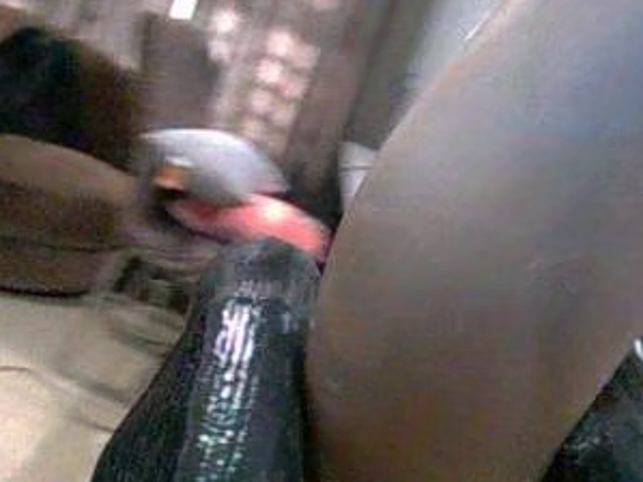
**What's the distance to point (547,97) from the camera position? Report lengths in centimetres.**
5.7

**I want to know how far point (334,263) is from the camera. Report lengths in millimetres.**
62

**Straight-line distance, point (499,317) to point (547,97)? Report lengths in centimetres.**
1.5

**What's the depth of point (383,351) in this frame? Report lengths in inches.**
2.5

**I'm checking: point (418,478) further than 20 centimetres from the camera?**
no

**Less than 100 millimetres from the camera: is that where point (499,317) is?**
yes

